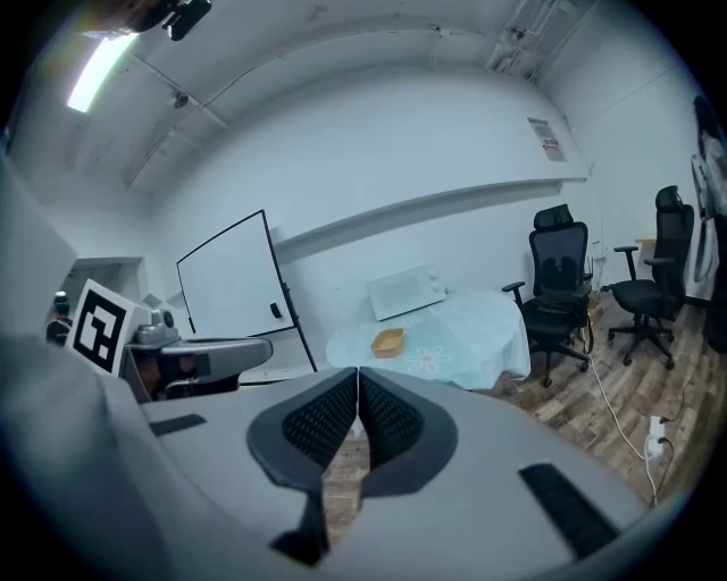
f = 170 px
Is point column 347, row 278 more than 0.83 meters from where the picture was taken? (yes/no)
Yes.
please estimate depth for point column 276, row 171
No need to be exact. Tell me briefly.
Point column 276, row 171 sits 1.20 meters from the camera.
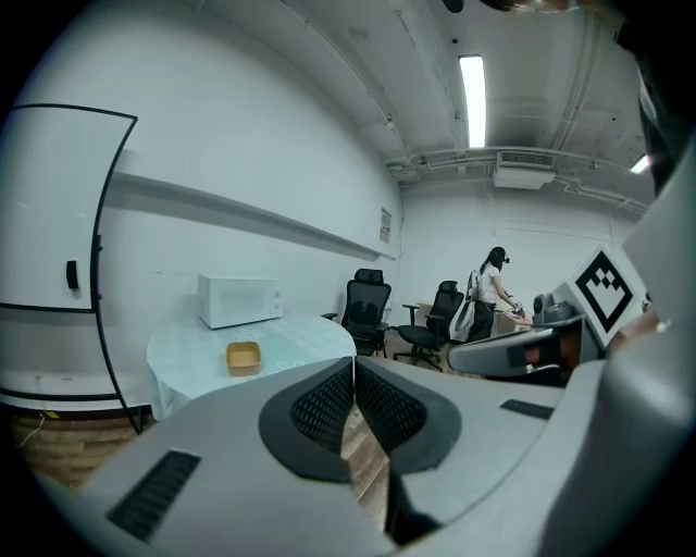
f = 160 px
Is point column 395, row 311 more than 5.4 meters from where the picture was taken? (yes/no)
No.
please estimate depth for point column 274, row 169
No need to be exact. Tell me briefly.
Point column 274, row 169 sits 1.05 meters from the camera.
